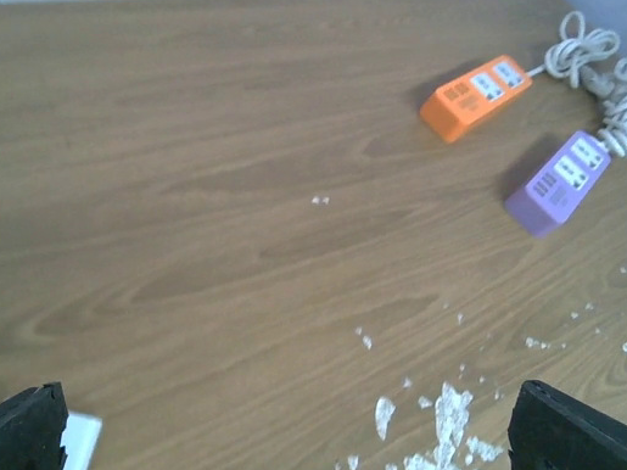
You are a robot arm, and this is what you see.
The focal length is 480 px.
Only counting the approach direction, the purple socket strip is forward of the fingertip plane by 0.349 m.
